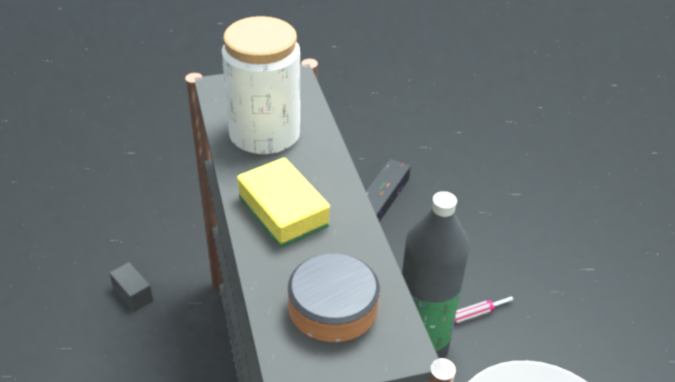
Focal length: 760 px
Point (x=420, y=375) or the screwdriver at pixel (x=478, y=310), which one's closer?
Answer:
point (x=420, y=375)
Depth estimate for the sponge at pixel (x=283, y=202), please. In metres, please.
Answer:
0.78
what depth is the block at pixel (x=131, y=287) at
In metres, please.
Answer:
1.22
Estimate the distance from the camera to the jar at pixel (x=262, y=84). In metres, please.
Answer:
0.82
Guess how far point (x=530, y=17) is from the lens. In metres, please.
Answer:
1.99
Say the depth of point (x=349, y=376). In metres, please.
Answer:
0.66
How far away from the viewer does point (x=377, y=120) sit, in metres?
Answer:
1.64
